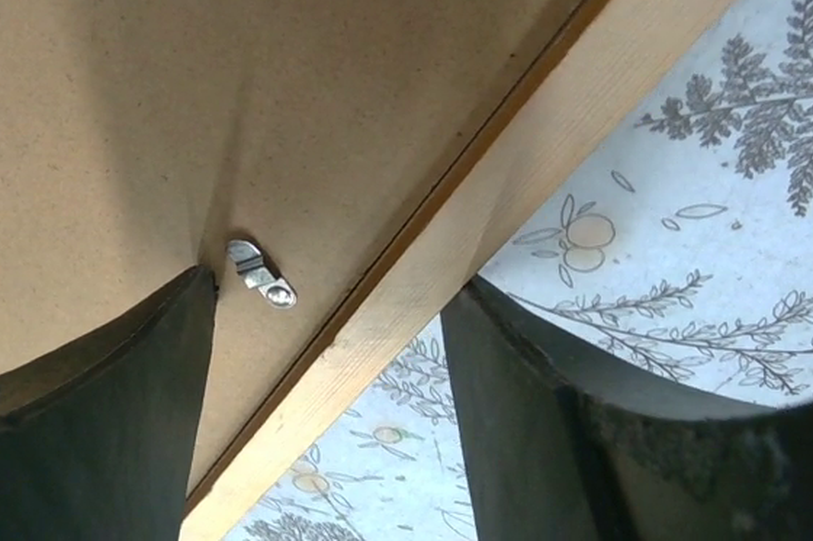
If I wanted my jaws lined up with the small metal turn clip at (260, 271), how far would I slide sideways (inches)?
left 0.6 inches
